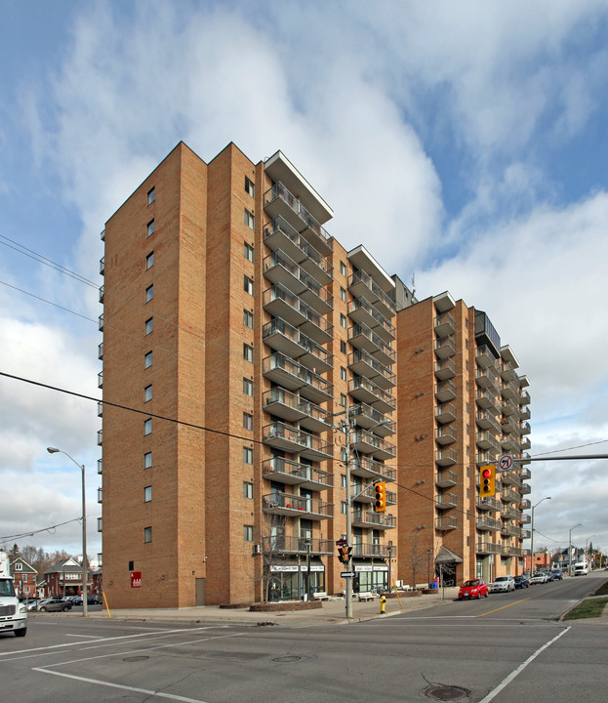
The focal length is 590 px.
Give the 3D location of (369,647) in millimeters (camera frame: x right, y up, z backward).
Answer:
(1655, -7498, -15047)

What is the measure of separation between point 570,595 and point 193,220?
37288 millimetres

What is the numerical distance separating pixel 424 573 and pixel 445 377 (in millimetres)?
21244

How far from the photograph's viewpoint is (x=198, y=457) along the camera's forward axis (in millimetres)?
38969

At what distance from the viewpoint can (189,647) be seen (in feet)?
54.1

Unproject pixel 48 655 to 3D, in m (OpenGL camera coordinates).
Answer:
(-6.89, -8.19, -16.02)

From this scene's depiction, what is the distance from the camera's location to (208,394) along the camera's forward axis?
4031 centimetres

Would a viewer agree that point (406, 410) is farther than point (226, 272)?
Yes

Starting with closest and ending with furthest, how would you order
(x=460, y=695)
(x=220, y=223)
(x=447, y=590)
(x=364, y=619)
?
(x=460, y=695)
(x=364, y=619)
(x=220, y=223)
(x=447, y=590)

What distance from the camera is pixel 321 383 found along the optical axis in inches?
1973

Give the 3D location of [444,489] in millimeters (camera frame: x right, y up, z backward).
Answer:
(15649, -15378, -66188)

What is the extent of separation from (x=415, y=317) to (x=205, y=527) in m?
39.1

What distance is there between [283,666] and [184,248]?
1289 inches

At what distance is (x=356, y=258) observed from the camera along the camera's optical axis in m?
58.4

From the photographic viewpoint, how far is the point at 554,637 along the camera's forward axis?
1609 centimetres

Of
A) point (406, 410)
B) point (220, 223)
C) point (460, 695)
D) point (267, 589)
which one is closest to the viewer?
point (460, 695)

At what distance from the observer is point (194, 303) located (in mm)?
41219

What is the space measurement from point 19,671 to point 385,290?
58135 millimetres

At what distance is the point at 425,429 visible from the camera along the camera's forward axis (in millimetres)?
65000

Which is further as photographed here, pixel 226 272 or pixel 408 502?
pixel 408 502

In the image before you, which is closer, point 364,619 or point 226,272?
point 364,619

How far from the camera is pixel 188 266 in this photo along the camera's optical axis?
41312 mm

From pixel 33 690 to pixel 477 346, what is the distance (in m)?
70.2
